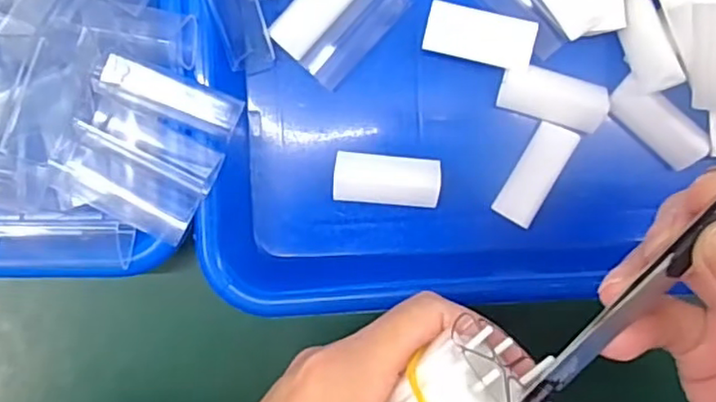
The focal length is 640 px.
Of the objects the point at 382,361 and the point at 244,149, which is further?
the point at 244,149

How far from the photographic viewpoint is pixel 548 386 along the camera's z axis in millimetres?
190

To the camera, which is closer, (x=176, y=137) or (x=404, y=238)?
(x=176, y=137)

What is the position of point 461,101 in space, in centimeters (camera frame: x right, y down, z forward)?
(4.6, -4.4, 27.9)

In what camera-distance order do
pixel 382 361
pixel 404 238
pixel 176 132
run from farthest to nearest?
pixel 404 238
pixel 176 132
pixel 382 361

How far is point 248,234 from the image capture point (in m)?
0.281

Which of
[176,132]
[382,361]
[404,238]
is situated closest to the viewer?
[382,361]

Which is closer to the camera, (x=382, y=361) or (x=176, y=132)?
(x=382, y=361)

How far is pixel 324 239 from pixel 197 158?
0.065m

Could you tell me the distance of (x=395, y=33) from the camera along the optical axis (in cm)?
27.8

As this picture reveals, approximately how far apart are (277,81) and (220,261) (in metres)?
0.082

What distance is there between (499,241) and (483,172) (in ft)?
0.103

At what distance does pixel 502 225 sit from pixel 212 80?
138mm

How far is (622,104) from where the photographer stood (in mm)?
269

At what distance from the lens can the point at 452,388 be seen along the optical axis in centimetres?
19.9

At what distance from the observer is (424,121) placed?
11.11 inches

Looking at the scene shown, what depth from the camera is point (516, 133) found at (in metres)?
0.276

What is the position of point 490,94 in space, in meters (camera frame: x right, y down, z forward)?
(0.058, -0.047, 0.276)

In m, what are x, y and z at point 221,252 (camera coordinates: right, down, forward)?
(-0.055, 0.021, 0.266)

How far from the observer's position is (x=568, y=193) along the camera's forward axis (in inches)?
10.89

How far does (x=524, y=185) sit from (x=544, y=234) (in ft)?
0.080

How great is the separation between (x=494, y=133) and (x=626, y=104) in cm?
5.7

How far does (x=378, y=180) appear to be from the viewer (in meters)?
0.276
